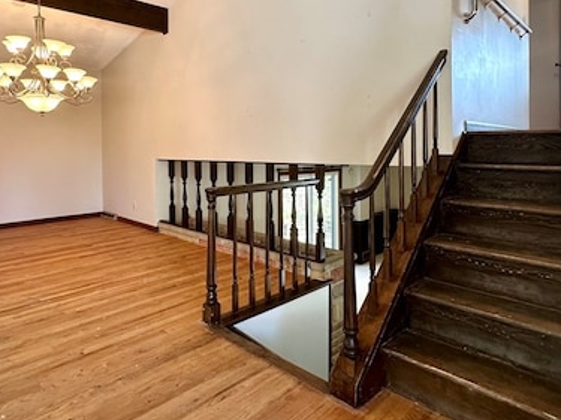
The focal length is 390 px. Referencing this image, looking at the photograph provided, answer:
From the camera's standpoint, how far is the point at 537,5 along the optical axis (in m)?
4.67

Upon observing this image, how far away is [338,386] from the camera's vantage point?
191 centimetres

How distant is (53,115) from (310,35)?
15.5 feet

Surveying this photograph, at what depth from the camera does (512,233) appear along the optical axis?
2065 mm

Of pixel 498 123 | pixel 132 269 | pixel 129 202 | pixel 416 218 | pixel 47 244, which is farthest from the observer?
pixel 129 202

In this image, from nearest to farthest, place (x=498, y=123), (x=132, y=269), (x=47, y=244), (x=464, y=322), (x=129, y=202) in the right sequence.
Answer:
(x=464, y=322), (x=498, y=123), (x=132, y=269), (x=47, y=244), (x=129, y=202)

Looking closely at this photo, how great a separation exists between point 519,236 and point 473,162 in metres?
0.69

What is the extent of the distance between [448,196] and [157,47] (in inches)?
169

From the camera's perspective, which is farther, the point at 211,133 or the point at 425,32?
the point at 211,133

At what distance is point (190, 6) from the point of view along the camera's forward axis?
432 cm

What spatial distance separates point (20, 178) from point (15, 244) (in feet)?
4.67

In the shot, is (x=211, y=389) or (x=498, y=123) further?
(x=498, y=123)

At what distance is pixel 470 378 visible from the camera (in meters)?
1.71

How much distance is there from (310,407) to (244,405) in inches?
11.6

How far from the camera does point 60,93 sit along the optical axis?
11.7ft

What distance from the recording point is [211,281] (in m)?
2.60

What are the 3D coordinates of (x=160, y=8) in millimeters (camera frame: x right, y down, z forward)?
(-1529, -2592, 4617)

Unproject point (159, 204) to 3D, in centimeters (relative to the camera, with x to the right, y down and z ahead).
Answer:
(-168, -13, 546)

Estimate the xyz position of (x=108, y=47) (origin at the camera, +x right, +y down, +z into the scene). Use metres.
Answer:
(-2.57, -2.46, 5.50)

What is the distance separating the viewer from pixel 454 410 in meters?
1.77

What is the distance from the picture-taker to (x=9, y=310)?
299 centimetres

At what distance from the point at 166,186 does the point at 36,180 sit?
7.16ft
